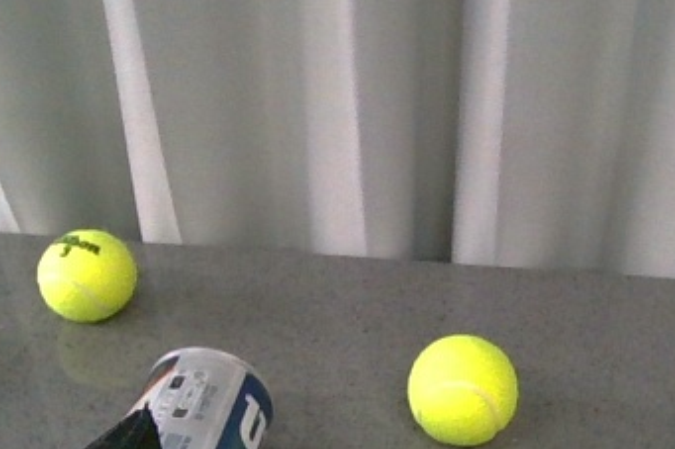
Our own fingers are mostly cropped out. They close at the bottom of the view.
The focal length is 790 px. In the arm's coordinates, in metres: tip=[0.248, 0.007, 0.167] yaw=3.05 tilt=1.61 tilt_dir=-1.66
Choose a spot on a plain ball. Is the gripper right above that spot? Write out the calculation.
Plain ball: at (462, 388)
Going straight down, the gripper lands: below the image
Offset right in the image ≈ 0.015 m
Offset up in the image ≈ 0.291 m
Image right, in the arm's axes = (cos(yaw), sin(yaw)) = (cos(3.05), sin(3.05)) = (-0.996, 0.091)
Image up, in the arm's axes = (-sin(yaw), cos(yaw)) = (-0.091, -0.996)
Move = offset right × image right + offset up × image up = 0.015 × (-0.996, 0.091) + 0.291 × (-0.091, -0.996) = (-0.041, -0.288) m
New position = tip + move = (0.248, 0.007) + (-0.041, -0.288) = (0.207, -0.281) m
Distance to move = √((-0.041)² + (-0.288)²) = 0.291 m
Lined up (within 0.02 m)? 0.291 ≥ 0.02, so no
